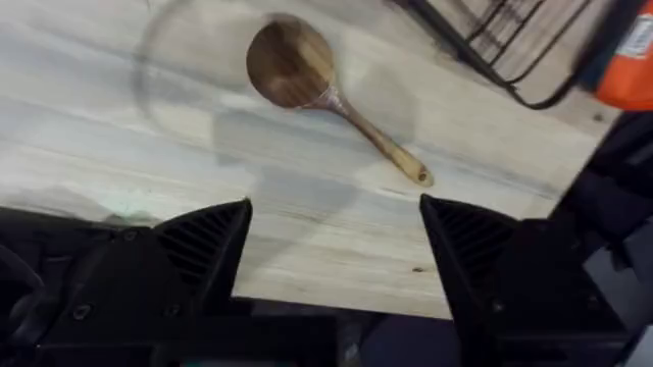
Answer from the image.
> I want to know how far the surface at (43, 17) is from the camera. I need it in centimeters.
Roughly 25.9 cm
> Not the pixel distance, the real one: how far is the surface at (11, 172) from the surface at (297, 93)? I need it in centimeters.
Roughly 23.8 cm
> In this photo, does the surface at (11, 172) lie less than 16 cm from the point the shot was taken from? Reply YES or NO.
NO
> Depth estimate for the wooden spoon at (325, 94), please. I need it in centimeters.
Roughly 33.5 cm
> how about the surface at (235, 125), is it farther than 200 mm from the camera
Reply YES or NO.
YES
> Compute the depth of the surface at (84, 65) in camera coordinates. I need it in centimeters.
Roughly 27.9 cm
